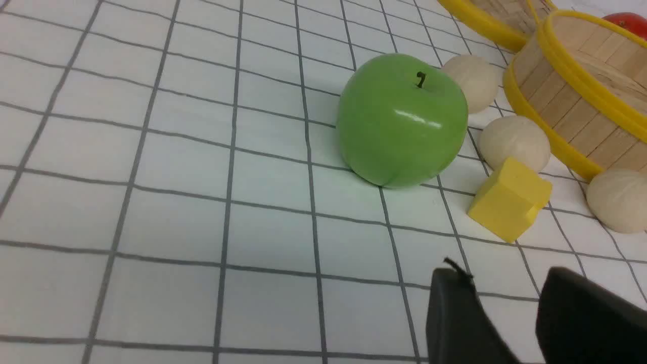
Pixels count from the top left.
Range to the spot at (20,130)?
0.217 meters.
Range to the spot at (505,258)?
0.282 meters.
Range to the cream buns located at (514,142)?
0.325 meters.
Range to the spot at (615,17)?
0.525 meters.
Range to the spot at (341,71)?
0.359 meters.
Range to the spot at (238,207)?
0.233 meters.
